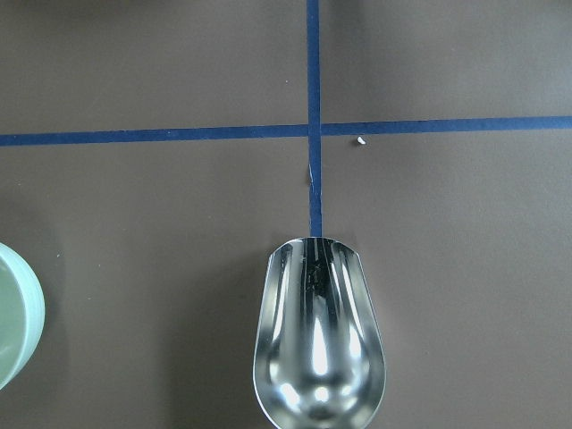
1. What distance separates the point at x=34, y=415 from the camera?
35.4 cm
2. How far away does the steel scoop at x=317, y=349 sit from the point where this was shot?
31.1 cm
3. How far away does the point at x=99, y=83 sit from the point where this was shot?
35.4 cm
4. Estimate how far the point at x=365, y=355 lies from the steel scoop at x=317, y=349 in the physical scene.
3.6 cm
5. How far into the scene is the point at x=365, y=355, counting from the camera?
31.0 cm
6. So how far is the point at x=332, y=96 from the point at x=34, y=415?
37.3 cm
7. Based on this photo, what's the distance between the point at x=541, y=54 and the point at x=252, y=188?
25.9 cm
